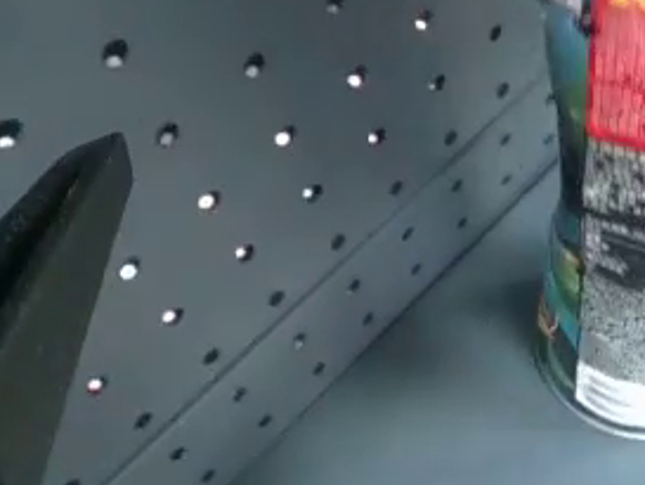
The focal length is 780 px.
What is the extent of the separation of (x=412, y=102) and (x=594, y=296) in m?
0.07

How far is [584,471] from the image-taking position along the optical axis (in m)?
0.24

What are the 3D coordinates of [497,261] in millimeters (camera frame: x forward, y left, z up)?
(287, -66, -7)

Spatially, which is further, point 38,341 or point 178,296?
point 178,296

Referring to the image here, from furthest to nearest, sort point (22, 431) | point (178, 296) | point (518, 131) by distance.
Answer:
1. point (518, 131)
2. point (178, 296)
3. point (22, 431)

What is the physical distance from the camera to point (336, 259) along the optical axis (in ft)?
0.76

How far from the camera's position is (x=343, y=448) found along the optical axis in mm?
261

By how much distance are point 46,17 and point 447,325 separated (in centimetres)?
18.6

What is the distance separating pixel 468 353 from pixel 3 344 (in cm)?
20.5

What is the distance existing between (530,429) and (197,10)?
0.17 metres

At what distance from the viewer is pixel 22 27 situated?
0.422ft

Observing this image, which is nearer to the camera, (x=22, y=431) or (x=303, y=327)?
(x=22, y=431)

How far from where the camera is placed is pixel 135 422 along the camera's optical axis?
210mm

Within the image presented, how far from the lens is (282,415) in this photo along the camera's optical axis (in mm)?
261

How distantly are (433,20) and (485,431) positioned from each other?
0.14m

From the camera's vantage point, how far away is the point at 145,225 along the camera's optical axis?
17.3 centimetres

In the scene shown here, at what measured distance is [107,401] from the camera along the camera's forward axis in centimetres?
19.8

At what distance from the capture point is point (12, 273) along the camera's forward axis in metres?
0.10

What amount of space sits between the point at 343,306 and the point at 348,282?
0.40 inches

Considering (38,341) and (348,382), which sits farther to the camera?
(348,382)

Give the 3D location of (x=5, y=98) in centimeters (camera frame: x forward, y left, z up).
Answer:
(13.4, 5.4, 2.5)

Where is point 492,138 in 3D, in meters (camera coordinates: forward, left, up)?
(0.256, -0.058, 0.035)

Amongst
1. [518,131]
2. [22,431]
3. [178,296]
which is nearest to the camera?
[22,431]
